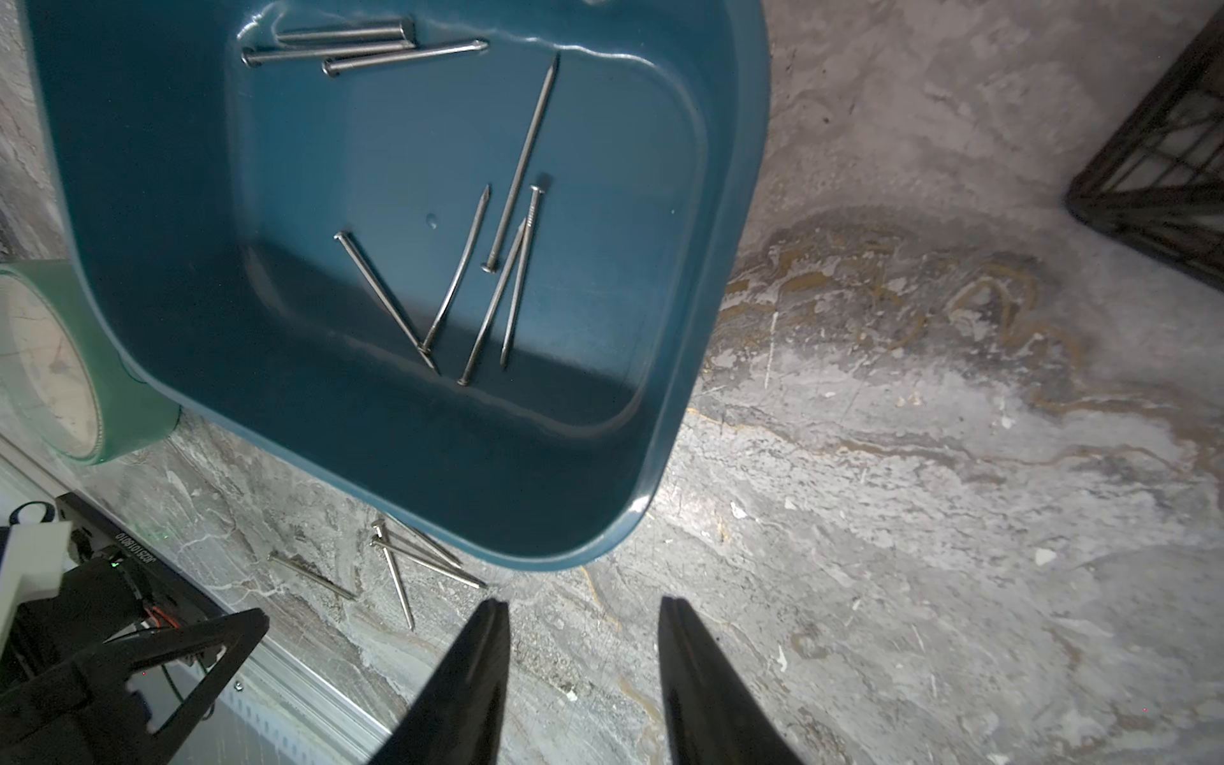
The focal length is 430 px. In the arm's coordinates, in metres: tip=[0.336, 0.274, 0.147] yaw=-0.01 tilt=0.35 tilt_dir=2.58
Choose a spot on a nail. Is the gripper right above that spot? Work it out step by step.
Nail: pixel (550, 75)
Where the gripper would land: (639, 508)
Error right in the picture ≈ -0.055 m
Error up in the picture ≈ 0.137 m
Picture right, in the arm's axes = (cos(yaw), sin(yaw)) = (cos(-0.01), sin(-0.01)) = (1.000, -0.010)
Picture up, in the arm's axes = (-sin(yaw), cos(yaw)) = (0.010, 1.000)
Move = error right × picture right + error up × picture up = -0.055 × (1.000, -0.010) + 0.137 × (0.010, 1.000) = (-0.054, 0.138) m
New position = tip + move = (0.336, 0.274) + (-0.054, 0.138) = (0.282, 0.412) m
Distance to move = √((-0.054)² + 0.138²) = 0.148 m
Lined up (within 0.02 m)? 0.148 ≥ 0.02, so no
